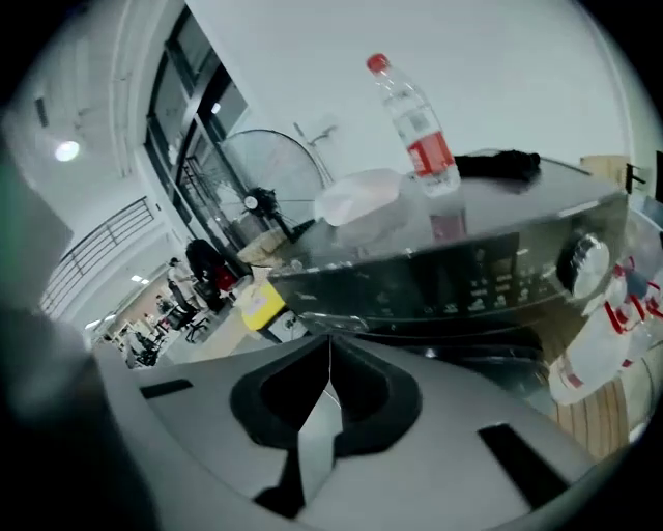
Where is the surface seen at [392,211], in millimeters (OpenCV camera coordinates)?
(95, -75, 226)

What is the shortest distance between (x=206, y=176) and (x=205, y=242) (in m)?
1.264

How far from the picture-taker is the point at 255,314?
0.832m

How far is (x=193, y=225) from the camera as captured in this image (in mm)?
2676

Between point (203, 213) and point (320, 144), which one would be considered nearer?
point (320, 144)

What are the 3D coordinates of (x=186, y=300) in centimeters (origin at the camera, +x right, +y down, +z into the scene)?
(-297.9, 84.4, 251.1)

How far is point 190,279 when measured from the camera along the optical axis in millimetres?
3017

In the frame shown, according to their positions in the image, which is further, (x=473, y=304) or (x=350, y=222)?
(x=350, y=222)

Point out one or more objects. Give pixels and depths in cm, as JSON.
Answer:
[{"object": "control panel", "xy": [467, 279], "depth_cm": 11.2}]

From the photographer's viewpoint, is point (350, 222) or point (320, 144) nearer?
point (350, 222)

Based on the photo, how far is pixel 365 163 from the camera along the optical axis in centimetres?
71.6

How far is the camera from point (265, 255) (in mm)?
1224

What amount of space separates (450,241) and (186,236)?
172.46 inches

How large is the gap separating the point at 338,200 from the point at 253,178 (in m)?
1.608

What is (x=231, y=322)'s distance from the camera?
220.5 centimetres

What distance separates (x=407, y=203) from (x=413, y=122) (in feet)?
0.372

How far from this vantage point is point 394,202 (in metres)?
0.251

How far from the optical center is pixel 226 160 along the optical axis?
1377 millimetres
